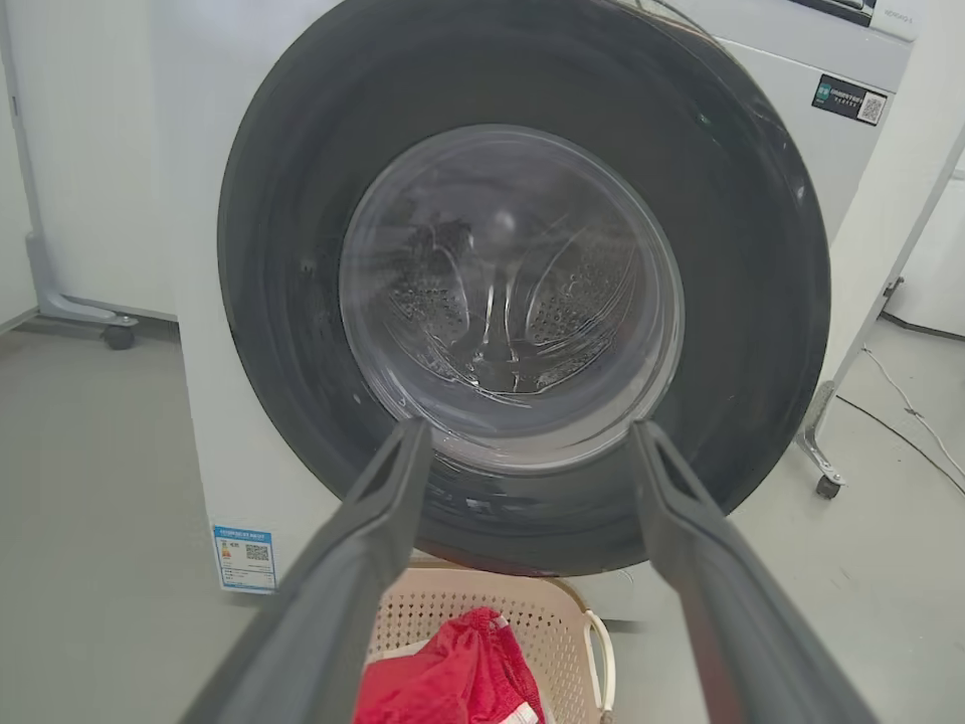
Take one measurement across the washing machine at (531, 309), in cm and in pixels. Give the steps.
True span ≈ 52.5 cm
Edge pixels: (178, 309), (828, 309)
Apparent span = 828 - 178 = 650 px
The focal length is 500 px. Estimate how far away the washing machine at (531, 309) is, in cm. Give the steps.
Distance from the camera = focal length × true span / apparent span = 500 × 52.5 / 650 = 40.4 cm
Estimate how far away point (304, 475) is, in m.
0.523
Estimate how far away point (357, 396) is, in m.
0.471
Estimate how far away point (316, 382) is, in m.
0.455
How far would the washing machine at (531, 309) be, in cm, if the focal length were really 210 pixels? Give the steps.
Distance from the camera = focal length × true span / apparent span = 210 × 52.5 / 650 = 17.0 cm
